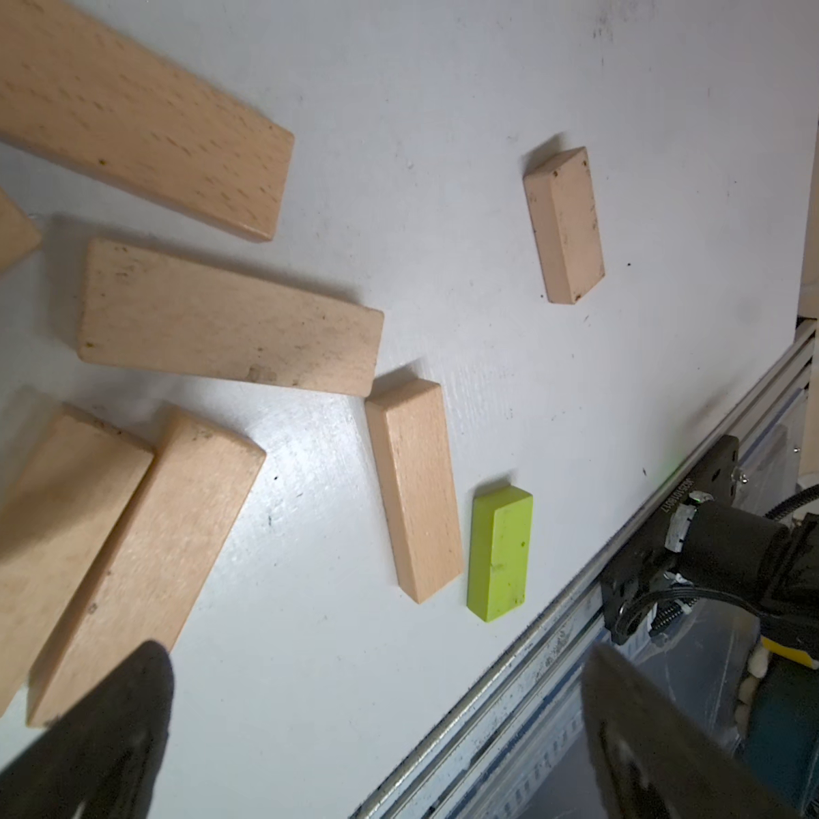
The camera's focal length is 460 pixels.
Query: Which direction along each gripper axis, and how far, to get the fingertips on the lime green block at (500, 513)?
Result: Right: 6.0 centimetres, down: 5.4 centimetres, forward: 11.2 centimetres
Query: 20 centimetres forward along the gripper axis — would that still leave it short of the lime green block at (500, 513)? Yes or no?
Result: No
